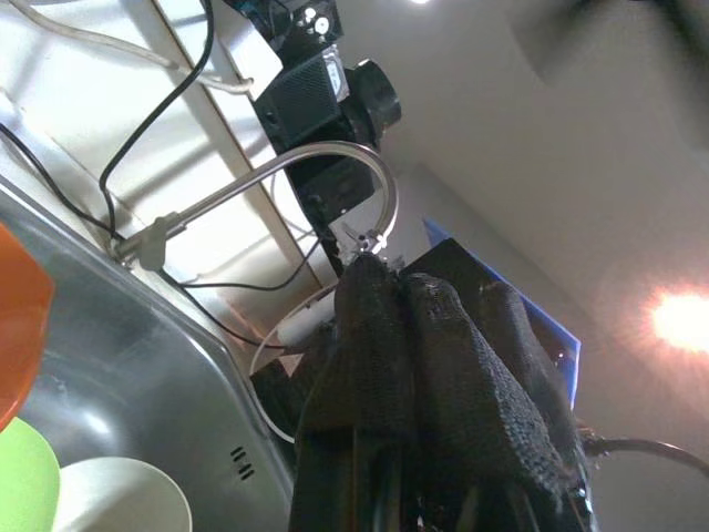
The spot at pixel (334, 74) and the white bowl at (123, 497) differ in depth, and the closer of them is the white bowl at (123, 497).
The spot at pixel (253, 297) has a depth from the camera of 83 centimeters.
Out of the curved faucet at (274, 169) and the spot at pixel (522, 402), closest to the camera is the spot at pixel (522, 402).
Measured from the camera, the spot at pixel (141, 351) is 58 centimeters away.
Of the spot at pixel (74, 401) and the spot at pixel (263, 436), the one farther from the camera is the spot at pixel (263, 436).
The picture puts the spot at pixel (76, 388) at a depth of 54 centimeters.
